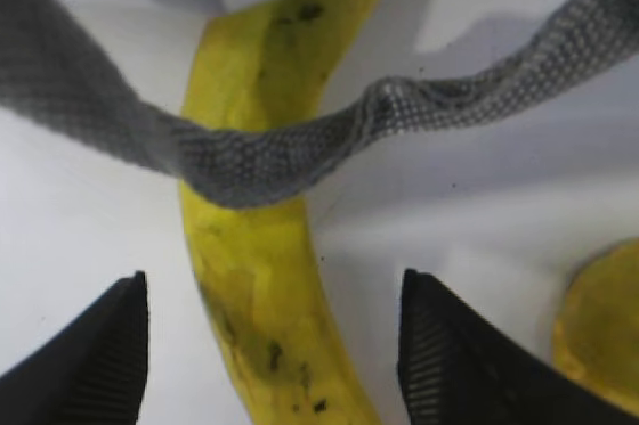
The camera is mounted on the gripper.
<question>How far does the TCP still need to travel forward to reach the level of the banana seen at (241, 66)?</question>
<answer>0.043 metres from the fingertips.</answer>
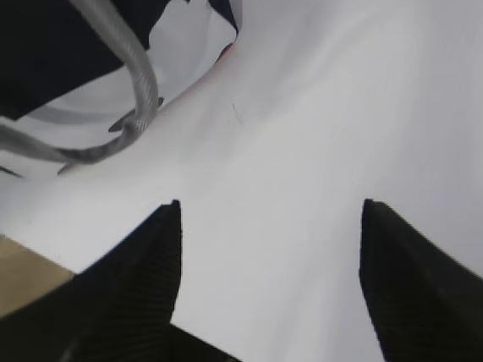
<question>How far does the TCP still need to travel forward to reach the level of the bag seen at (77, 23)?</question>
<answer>0.148 metres from the fingertips.</answer>
